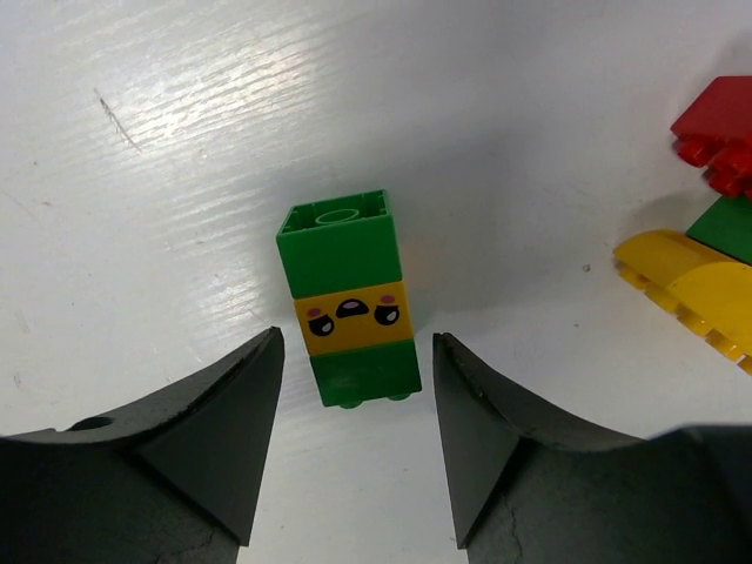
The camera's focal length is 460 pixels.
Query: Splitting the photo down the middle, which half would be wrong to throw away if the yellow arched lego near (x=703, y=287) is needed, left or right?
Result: Right.
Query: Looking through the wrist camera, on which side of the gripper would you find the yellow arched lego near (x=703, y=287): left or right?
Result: Right.
